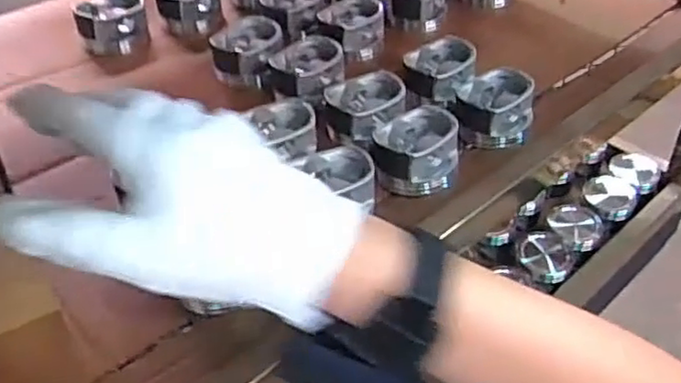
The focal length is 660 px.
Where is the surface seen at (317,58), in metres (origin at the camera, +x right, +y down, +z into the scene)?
(-0.023, -0.140, 0.691)

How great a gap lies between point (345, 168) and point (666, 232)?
2.129 ft

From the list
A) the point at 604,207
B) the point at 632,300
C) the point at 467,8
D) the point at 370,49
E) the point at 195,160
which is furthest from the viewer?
the point at 632,300

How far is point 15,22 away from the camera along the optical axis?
32.47 inches

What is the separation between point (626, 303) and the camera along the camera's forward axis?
164.2 centimetres

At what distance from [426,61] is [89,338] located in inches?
15.86

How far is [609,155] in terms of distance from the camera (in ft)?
3.293

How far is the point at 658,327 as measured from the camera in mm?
1582

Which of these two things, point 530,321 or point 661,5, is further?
point 661,5

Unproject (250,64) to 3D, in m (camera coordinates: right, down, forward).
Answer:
(-0.093, -0.134, 0.702)

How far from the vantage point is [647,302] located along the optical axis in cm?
159.2

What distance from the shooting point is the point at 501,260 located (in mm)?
915

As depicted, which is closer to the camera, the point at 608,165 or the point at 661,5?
the point at 661,5

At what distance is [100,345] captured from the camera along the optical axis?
1.576 feet

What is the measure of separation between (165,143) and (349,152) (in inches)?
11.60

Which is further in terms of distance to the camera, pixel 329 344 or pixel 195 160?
pixel 329 344

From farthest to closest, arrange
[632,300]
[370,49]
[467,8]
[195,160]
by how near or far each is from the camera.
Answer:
[632,300]
[467,8]
[370,49]
[195,160]

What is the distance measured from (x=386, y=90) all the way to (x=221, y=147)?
40.0 cm

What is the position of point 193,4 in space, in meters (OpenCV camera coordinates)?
(-0.176, -0.227, 0.811)

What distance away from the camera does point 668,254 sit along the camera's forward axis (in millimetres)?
1749

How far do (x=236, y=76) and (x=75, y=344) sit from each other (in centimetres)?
34.1

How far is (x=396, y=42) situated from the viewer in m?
0.812

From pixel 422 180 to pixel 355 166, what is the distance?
0.205ft
